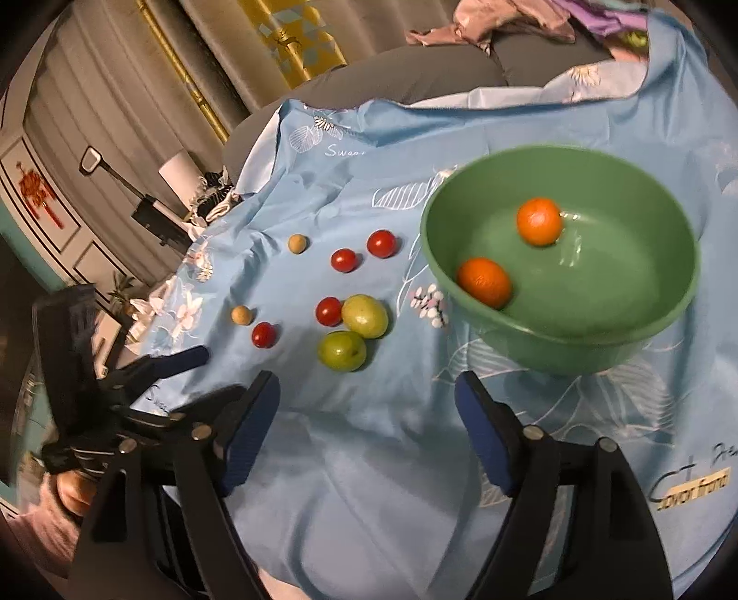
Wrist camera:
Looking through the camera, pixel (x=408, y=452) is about 13.6 centimeters away.
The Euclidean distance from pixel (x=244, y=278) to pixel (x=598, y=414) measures 41.7 centimeters.
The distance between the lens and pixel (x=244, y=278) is 36.8 centimeters.
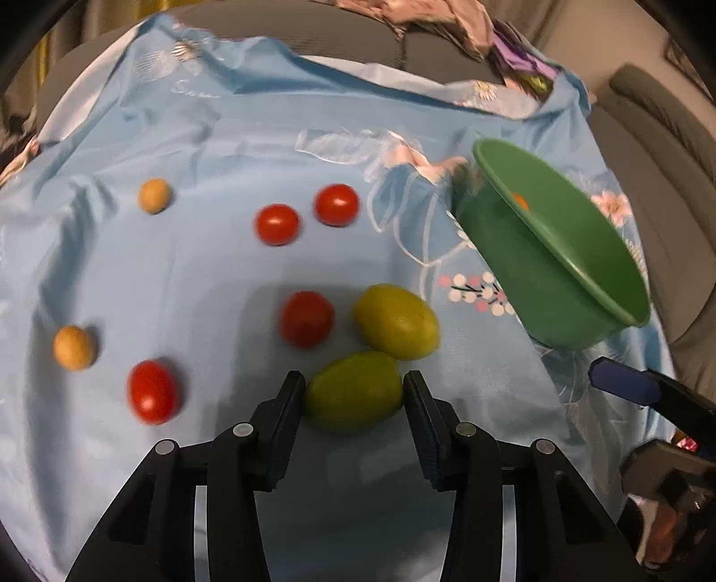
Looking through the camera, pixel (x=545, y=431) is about 10.6 centimeters away.
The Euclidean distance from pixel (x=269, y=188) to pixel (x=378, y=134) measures 11.7 centimeters.
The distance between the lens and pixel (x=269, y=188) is 19.4 centimeters.
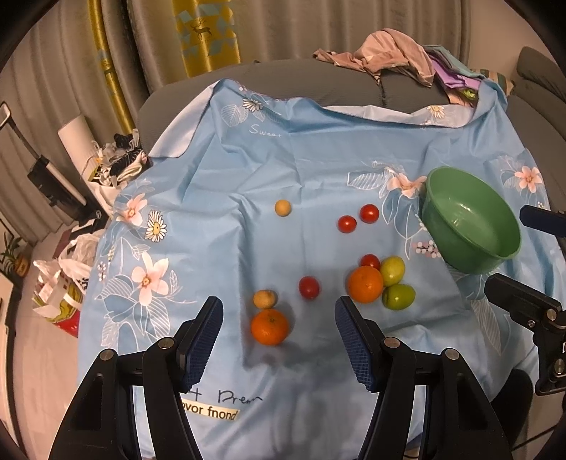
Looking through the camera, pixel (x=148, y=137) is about 54.9 centimeters away.
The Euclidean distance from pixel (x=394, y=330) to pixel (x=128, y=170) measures 73.8 centimeters.
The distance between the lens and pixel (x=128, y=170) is 52.6 centimeters.
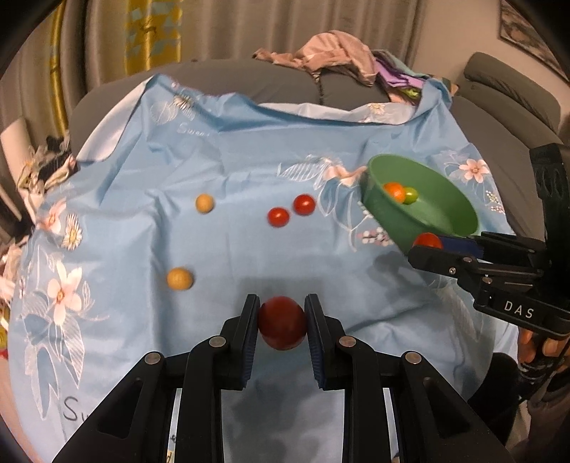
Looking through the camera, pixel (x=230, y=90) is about 45.5 centimeters away.
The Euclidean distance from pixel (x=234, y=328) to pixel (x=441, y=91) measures 95.0 centimeters.
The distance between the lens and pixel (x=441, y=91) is 50.2 centimeters.
